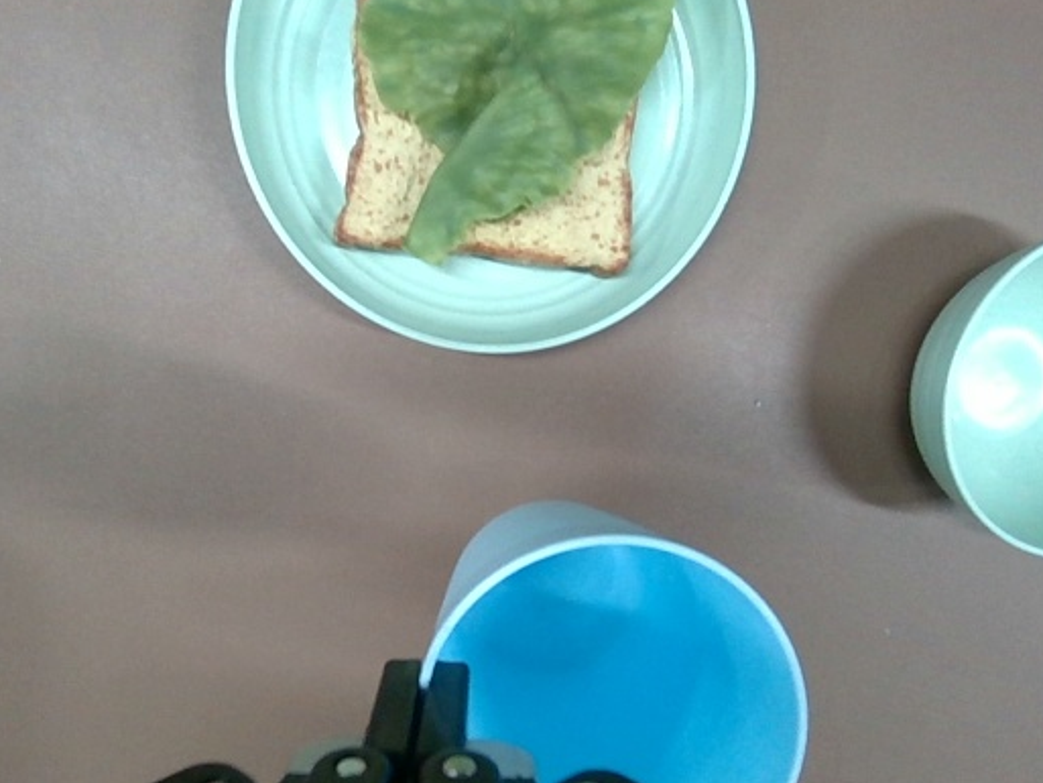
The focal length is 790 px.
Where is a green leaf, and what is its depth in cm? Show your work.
Position in the image: (515, 47)
Edge pixels: (383, 101), (633, 101)
Apparent span = 633 − 383 = 250 px
Physical span ≈ 9.4 cm
Distance from the camera = focal length × physical span / apparent span = 790 × 9.4 / 250 = 29.7 cm
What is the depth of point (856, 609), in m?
0.377
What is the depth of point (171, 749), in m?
0.356
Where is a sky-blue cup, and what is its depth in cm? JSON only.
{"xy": [619, 651], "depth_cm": 21.9}
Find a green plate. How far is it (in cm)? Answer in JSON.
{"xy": [289, 72], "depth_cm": 29.7}
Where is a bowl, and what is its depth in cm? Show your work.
Position in the image: (1017, 367)
Edge pixels: (1014, 255), (1014, 544)
Apparent span = 544 − 255 = 289 px
Physical span ≈ 11.8 cm
Distance from the camera = focal length × physical span / apparent span = 790 × 11.8 / 289 = 32.3 cm
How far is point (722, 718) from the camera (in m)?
0.174
